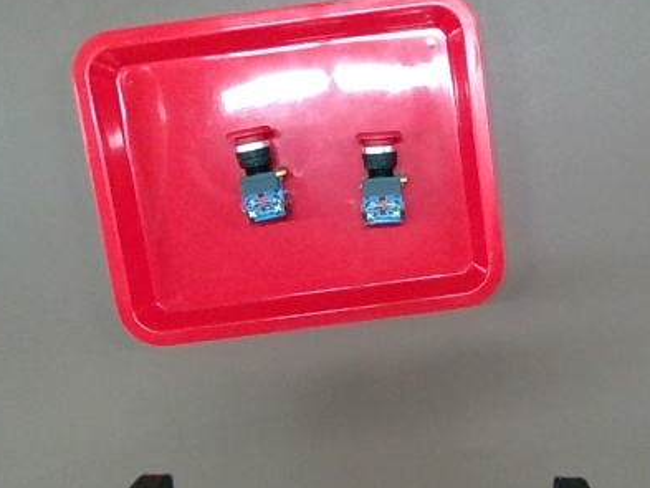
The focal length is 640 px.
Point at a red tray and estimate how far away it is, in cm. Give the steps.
Pixel: (331, 71)
Edge pixels: (95, 194), (490, 141)
Size in the image = √((490 - 95)² + (194 - 141)²) = 399 px
Real size ≈ 33.0 cm
Depth = focal length × real size / size in the image = 640 × 33.0 / 399 = 52.9 cm
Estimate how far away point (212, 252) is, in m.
0.564
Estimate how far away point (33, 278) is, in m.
0.564
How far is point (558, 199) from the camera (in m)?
0.565
